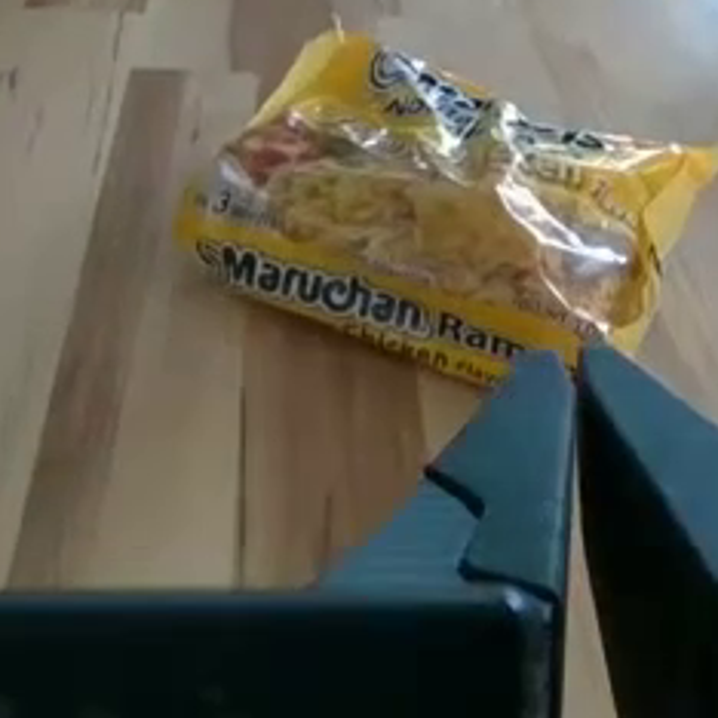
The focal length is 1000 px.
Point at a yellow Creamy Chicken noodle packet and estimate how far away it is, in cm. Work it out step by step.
Location: (455, 228)
Edge pixels: (225, 149), (655, 283)
Span in pixels = √((655 - 225)² + (283 - 149)²) = 450 px
Actual span ≈ 11.6 cm
Depth = focal length · actual span / span in pixels = 1000 · 11.6 / 450 = 25.8 cm
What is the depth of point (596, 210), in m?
0.26
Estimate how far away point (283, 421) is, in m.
0.24
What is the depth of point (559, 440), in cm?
7.9
